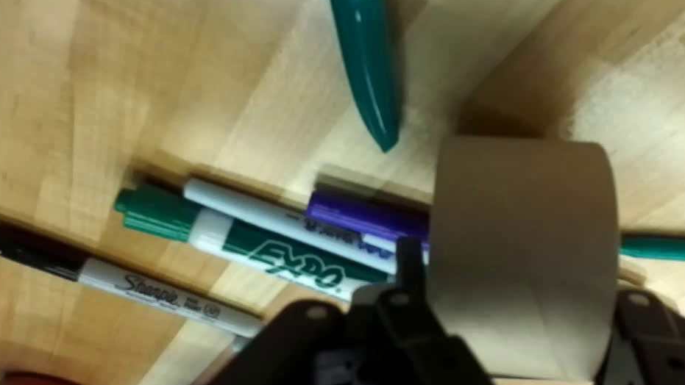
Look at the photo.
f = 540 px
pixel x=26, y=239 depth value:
0.247 m.
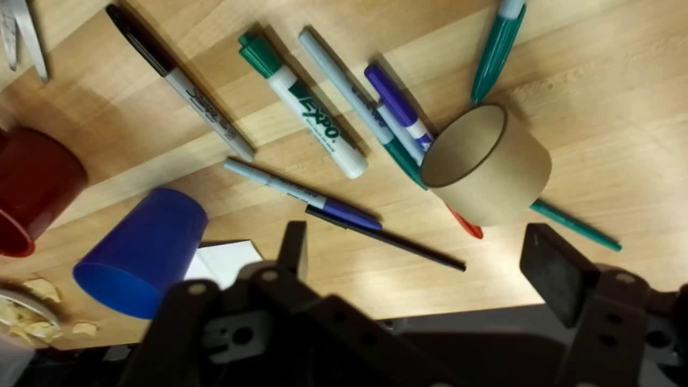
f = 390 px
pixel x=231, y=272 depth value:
0.445 m.
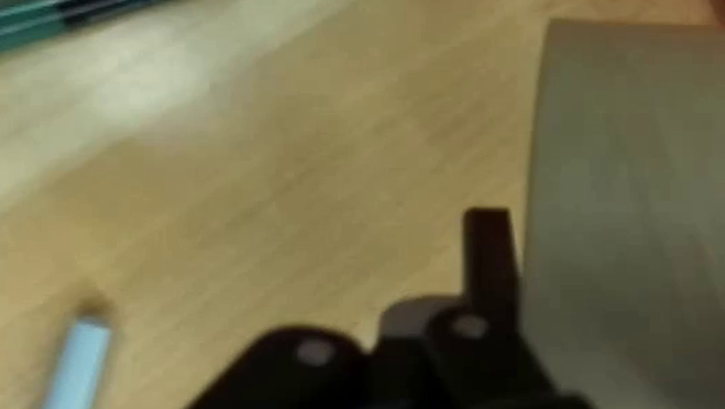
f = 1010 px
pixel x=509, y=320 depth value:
0.128 m.
